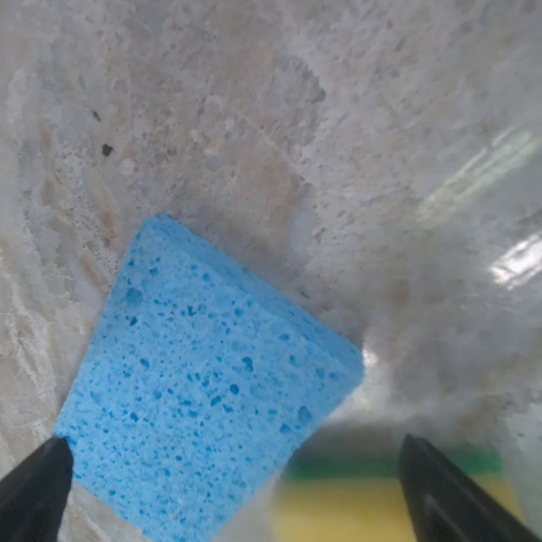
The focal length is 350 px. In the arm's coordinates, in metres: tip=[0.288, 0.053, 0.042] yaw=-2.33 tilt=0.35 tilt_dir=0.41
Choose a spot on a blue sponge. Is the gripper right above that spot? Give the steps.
Blue sponge: at (215, 374)
Going straight down, the gripper lands at: (247, 417)
Offset right in the image ≈ -0.010 m
Offset up in the image ≈ 0.014 m
Image right, in the arm's axes = (cos(yaw), sin(yaw)) = (cos(-2.33), sin(-2.33)) = (-0.688, -0.725)
Image up, in the arm's axes = (-sin(yaw), cos(yaw)) = (0.725, -0.688)
Move = offset right × image right + offset up × image up = -0.010 × (-0.688, -0.725) + 0.014 × (0.725, -0.688) = (0.017, -0.002) m
New position = tip + move = (0.288, 0.053) + (0.017, -0.002) = (0.305, 0.051) m
Distance to move = √(0.017² + (-0.002)²) = 0.017 m
Lined up (within 0.02 m)? 0.017 < 0.02, so yes
